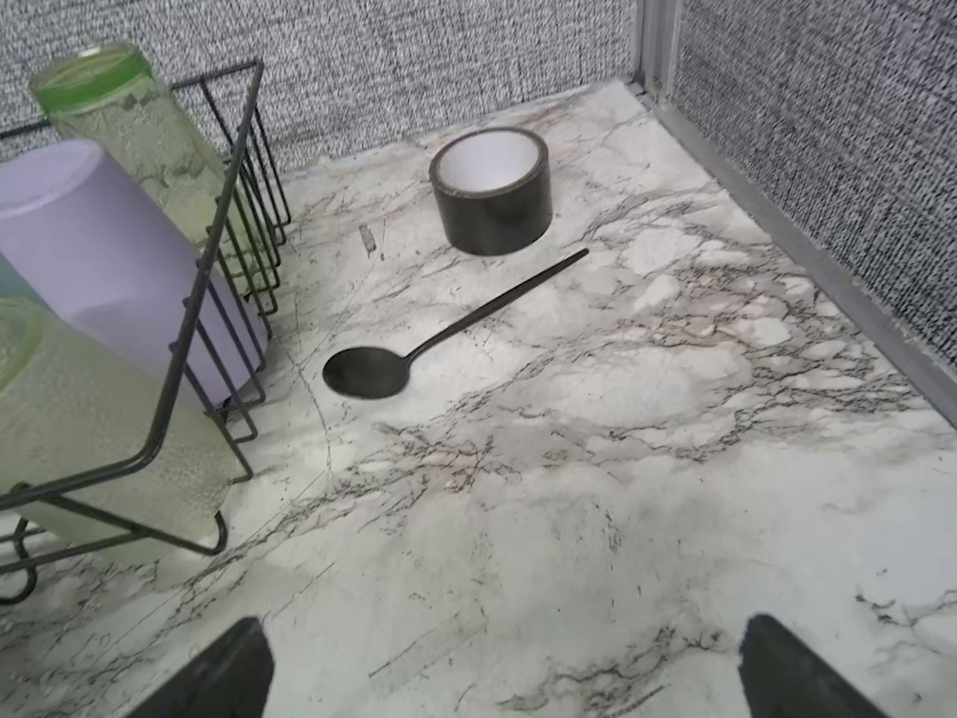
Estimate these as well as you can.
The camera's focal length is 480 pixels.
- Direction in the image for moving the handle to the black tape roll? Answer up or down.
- Up
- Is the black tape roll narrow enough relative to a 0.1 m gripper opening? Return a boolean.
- True
